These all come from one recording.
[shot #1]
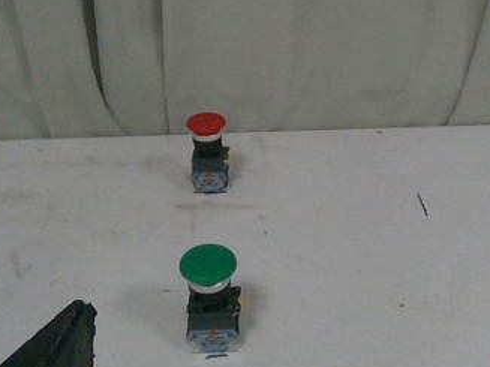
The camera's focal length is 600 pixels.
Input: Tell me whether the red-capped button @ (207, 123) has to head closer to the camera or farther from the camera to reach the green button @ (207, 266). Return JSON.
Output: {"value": "closer"}
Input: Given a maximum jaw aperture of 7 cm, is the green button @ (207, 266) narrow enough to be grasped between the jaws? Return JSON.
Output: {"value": true}
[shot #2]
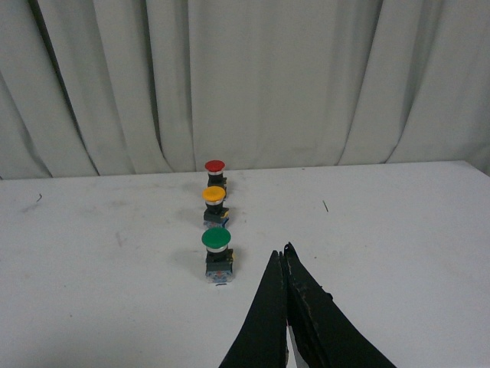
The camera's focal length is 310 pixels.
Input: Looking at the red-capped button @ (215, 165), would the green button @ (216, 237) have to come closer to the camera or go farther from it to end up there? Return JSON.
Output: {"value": "farther"}
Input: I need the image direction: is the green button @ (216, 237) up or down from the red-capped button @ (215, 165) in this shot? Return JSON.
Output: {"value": "down"}
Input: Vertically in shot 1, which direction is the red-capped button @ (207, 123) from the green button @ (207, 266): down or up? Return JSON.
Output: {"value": "up"}
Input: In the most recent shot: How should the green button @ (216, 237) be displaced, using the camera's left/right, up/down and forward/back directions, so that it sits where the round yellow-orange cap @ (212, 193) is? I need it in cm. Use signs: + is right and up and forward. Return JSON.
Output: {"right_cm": -1.4, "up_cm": 5.7, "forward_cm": 9.0}
